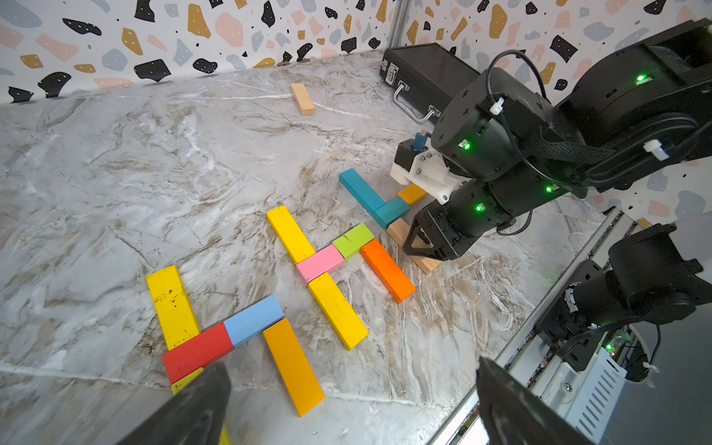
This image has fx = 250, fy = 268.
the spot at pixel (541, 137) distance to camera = 19 centimeters.
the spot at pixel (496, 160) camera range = 21 centimeters.
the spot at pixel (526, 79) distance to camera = 59 centimeters.
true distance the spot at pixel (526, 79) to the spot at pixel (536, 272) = 45 centimeters.
